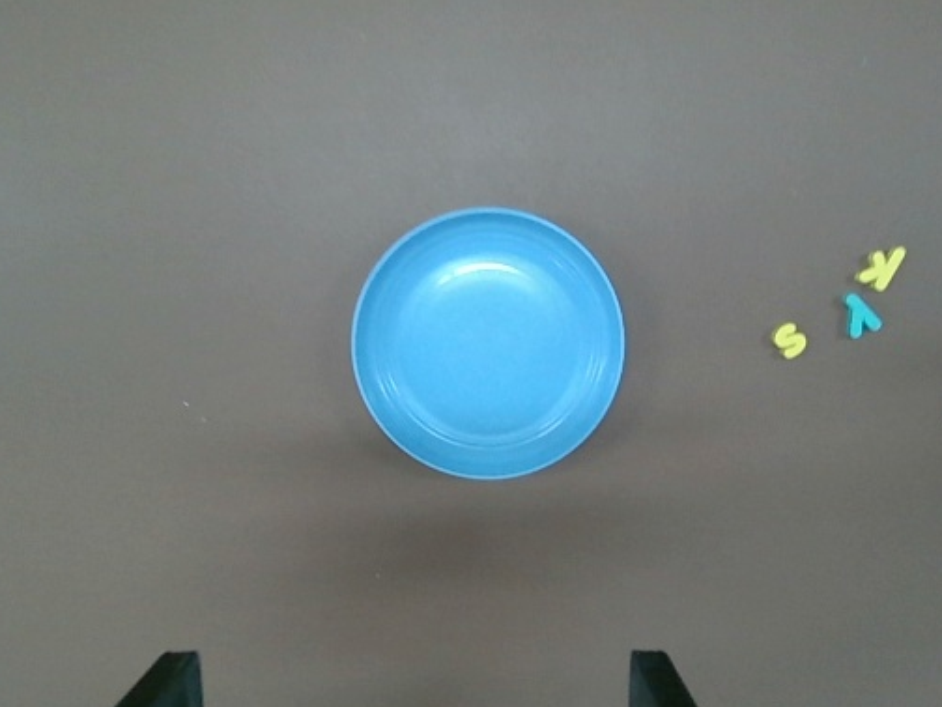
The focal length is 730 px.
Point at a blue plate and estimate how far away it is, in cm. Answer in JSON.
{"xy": [488, 324], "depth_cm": 53.4}
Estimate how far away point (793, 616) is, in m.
0.58
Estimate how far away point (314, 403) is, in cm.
55.6
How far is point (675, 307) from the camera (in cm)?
53.8
